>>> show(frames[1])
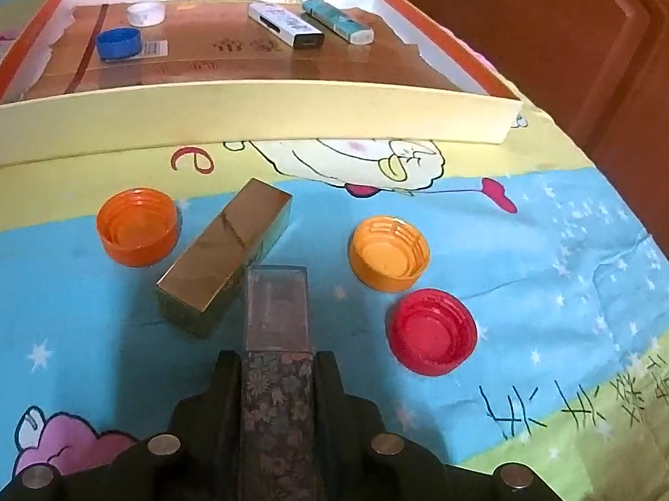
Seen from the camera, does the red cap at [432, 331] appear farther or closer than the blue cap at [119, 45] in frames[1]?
Closer
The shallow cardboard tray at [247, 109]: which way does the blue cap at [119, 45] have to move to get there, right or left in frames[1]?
Right
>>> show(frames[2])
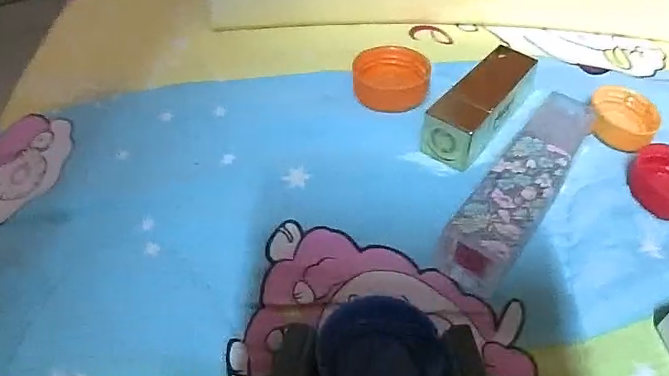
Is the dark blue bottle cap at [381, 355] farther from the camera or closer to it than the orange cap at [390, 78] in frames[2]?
Closer
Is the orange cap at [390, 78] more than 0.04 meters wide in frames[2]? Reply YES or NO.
NO
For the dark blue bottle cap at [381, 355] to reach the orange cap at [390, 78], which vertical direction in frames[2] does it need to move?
Up
